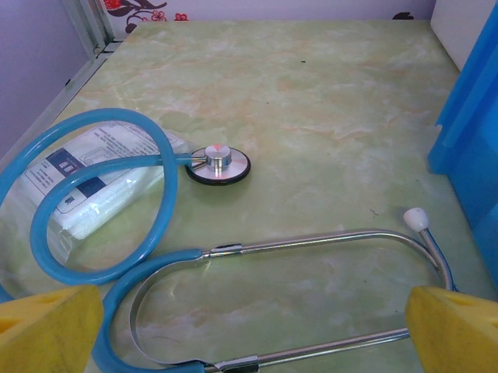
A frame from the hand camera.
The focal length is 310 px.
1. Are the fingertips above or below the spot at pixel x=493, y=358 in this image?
above
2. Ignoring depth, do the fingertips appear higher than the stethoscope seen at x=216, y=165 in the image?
no
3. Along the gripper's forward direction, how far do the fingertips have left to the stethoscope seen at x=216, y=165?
11.9 centimetres
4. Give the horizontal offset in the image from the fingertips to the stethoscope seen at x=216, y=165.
left 2.5 centimetres
